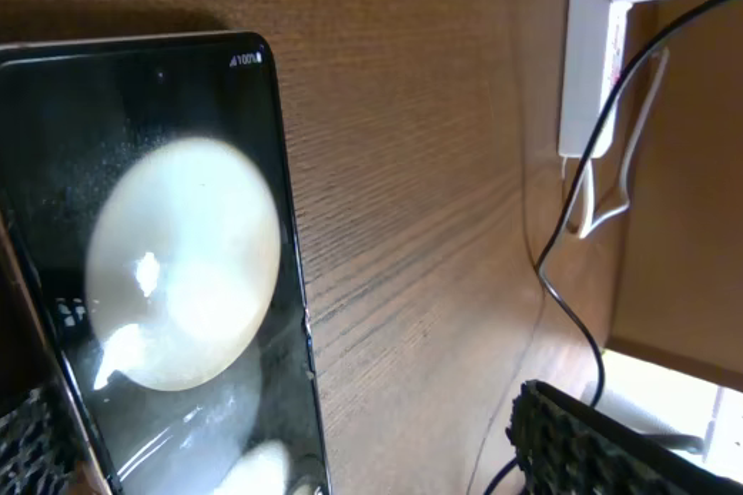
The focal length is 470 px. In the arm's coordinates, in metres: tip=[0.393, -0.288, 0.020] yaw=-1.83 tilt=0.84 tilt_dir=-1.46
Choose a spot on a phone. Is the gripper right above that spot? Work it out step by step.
Phone: pixel (123, 140)
Spot straight below the gripper: (223, 362)
Gap right in the image ≈ -0.023 m
Gap up in the image ≈ 0.053 m
Image right, in the arm's axes = (cos(yaw), sin(yaw)) = (cos(-1.83), sin(-1.83)) = (-0.256, -0.967)
Image up, in the arm's axes = (-sin(yaw), cos(yaw)) = (0.967, -0.256)
Move = gap right × image right + gap up × image up = -0.023 × (-0.256, -0.967) + 0.053 × (0.967, -0.256) = (0.057, 0.009) m
New position = tip + move = (0.393, -0.288) + (0.057, 0.009) = (0.450, -0.279) m
Distance to move = √(0.057² + 0.009²) = 0.058 m
Lined up (within 0.02 m)? 0.058 ≥ 0.02, so no
